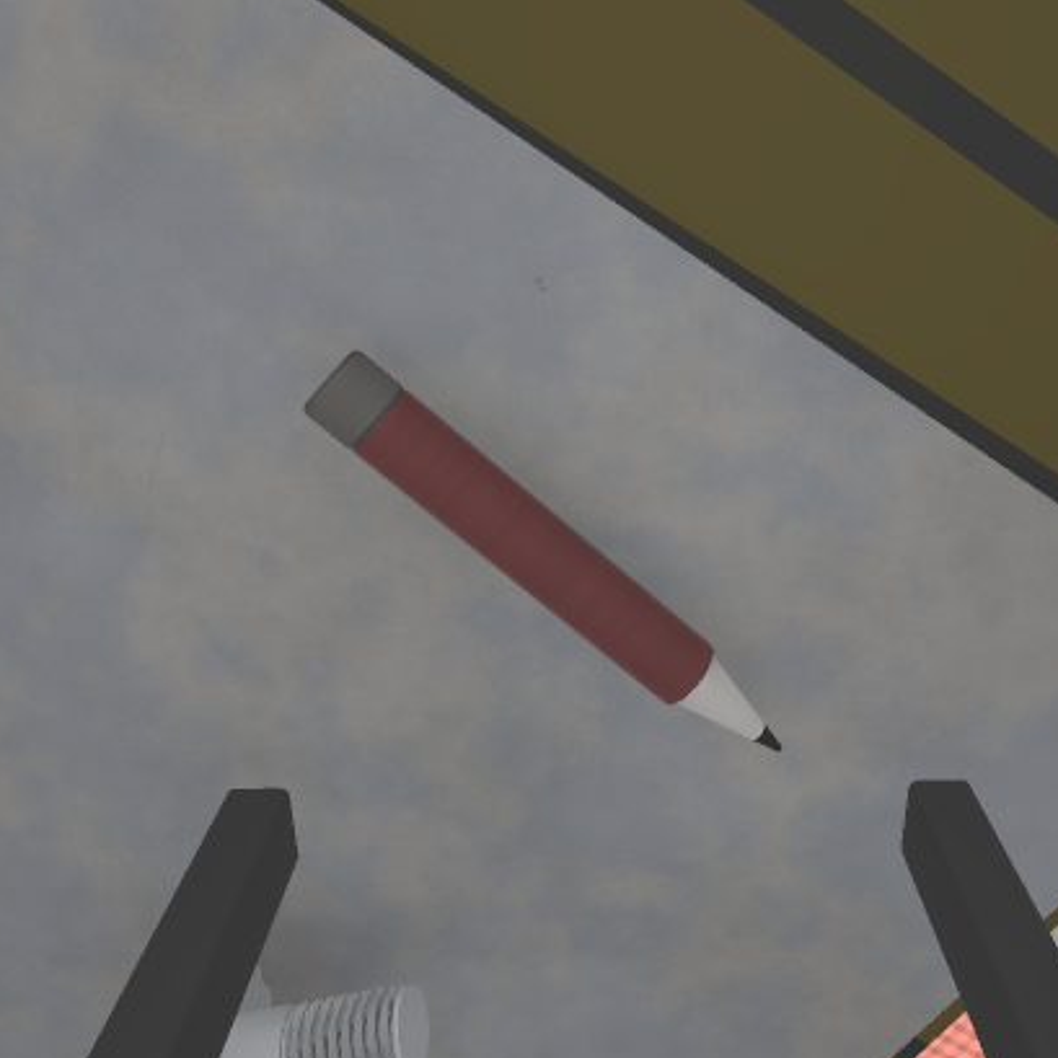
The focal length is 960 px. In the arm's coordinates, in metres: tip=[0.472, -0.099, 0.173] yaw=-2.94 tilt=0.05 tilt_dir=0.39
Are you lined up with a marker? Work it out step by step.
Marker: pixel (526, 541)
Going straight down, the gripper lands at: (618, 549)
Error right in the image ≈ -0.019 m
Error up in the image ≈ 0.009 m
Image right, in the arm's axes = (cos(yaw), sin(yaw)) = (cos(-2.94), sin(-2.94)) = (-0.980, -0.200)
Image up, in the arm's axes = (-sin(yaw), cos(yaw)) = (0.200, -0.980)
Move = error right × image right + error up × image up = -0.019 × (-0.980, -0.200) + 0.009 × (0.200, -0.980) = (0.020, -0.005) m
Target = tip + move = (0.472, -0.099) + (0.020, -0.005) = (0.492, -0.104) m
Distance to move = √(0.020² + (-0.005)²) = 0.021 m
Lined up (within 0.02 m)? 0.021 ≥ 0.02, so no
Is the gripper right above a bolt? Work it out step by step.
Bolt: pixel (309, 1054)
Going straight down, the gripper lands at: (618, 549)
Error right in the image ≈ -0.070 m
Error up in the image ≈ -0.115 m
Image right, in the arm's axes = (cos(yaw), sin(yaw)) = (cos(-2.94), sin(-2.94)) = (-0.980, -0.200)
Image up, in the arm's axes = (-sin(yaw), cos(yaw)) = (0.200, -0.980)
Move = error right × image right + error up × image up = -0.070 × (-0.980, -0.200) + (-0.115) × (0.200, -0.980) = (0.046, 0.127) m
Target = tip + move = (0.472, -0.099) + (0.046, 0.127) = (0.518, 0.028) m
Distance to move = √(0.046² + 0.127²) = 0.135 m
Lined up (within 0.02 m)? 0.135 ≥ 0.02, so no
